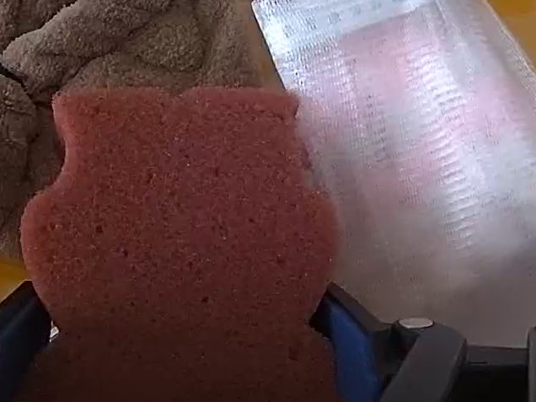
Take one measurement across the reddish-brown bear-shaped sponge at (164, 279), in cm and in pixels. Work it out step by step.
Real size ≈ 6.5 cm
Endpoints: (33, 282), (330, 277)
Apparent size = √((330 − 33)² + (282 − 277)²) = 297 px
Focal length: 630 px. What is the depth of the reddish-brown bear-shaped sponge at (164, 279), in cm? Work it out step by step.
Distance from the camera = focal length × real size ÷ apparent size = 630 × 6.5 ÷ 297 = 13.8 cm
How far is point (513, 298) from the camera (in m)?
0.16
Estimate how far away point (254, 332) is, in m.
0.12
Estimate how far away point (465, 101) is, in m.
0.16
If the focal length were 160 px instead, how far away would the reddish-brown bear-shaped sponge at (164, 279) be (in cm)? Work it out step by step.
Distance from the camera = focal length × real size ÷ apparent size = 160 × 6.5 ÷ 297 = 3.5 cm
